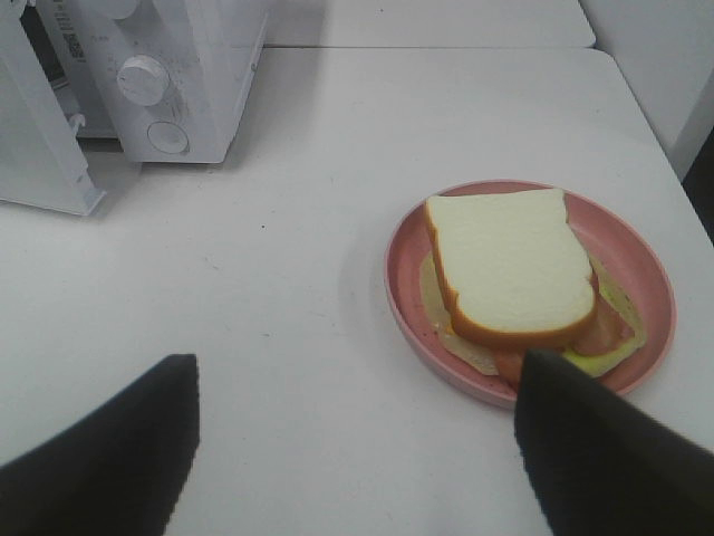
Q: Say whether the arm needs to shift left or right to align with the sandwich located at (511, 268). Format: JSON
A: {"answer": "right"}
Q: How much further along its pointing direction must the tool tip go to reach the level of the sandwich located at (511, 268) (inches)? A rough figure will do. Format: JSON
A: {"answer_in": 10}
